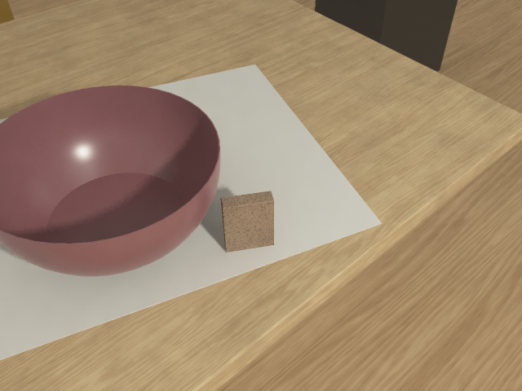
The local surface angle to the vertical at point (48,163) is 31°.
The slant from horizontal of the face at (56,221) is 0°.
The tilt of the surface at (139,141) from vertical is 33°.
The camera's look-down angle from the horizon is 45°.
